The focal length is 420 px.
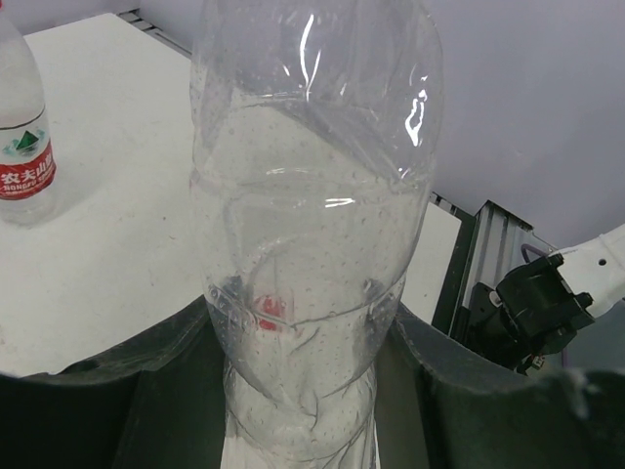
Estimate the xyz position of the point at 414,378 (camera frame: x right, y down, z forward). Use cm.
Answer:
(1.8, 2.5, 7.2)

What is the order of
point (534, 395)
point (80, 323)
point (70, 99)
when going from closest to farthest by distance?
point (534, 395)
point (80, 323)
point (70, 99)

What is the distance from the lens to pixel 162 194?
51.4 cm

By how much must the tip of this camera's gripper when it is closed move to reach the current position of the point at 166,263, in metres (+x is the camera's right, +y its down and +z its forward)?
(-0.154, 0.012, 0.307)

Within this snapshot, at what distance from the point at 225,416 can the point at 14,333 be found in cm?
33.7

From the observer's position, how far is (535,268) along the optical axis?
42.8cm

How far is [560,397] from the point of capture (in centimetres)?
3.5

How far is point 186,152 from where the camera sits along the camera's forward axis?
57.5 centimetres

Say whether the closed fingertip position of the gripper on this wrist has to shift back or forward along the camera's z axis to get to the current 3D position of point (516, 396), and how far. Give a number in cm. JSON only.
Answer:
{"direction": "back", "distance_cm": 10.7}

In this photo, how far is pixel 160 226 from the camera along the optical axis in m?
0.485

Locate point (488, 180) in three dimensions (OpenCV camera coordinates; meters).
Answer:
(0.299, -0.091, 0.711)

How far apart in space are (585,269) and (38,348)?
1.650ft

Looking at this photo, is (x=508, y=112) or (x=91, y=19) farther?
(x=91, y=19)

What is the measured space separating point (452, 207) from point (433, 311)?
257 millimetres

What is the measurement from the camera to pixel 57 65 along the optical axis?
59.8 cm

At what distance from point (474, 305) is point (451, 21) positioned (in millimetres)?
401

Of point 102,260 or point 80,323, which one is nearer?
point 80,323

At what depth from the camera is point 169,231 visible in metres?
0.484

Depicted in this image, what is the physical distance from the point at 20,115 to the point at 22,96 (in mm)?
16

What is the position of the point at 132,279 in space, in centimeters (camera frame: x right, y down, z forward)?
(-18.3, 4.6, 43.0)

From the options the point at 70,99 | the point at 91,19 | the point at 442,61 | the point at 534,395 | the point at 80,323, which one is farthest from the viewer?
the point at 91,19

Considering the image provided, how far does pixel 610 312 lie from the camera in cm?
67.1

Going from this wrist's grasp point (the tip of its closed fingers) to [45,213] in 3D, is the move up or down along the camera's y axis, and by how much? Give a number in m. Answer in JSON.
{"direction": "up", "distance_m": 0.040}

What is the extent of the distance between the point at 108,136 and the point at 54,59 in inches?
6.84

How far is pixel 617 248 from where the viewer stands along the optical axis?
388mm

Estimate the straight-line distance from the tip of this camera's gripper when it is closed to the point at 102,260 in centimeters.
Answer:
35.4

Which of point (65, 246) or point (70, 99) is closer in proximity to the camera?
point (65, 246)
